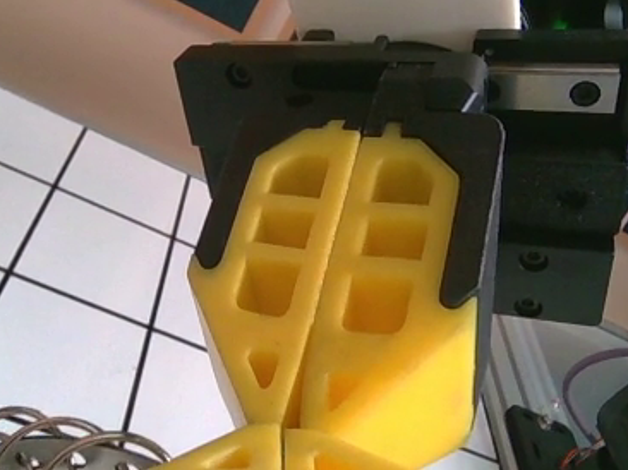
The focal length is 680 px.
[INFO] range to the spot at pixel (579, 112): 15.2 cm
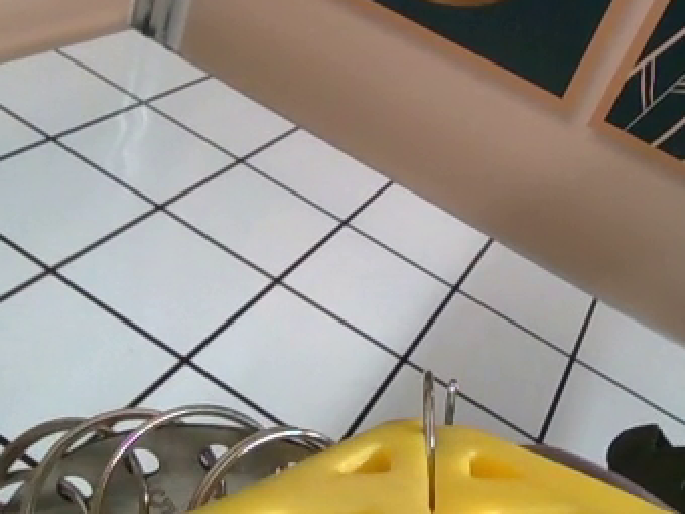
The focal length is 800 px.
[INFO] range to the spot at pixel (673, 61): 63.1 cm
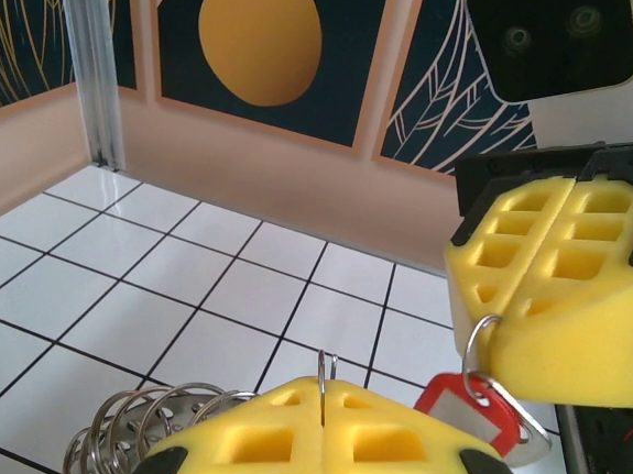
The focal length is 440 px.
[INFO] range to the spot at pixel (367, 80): 58.1 cm
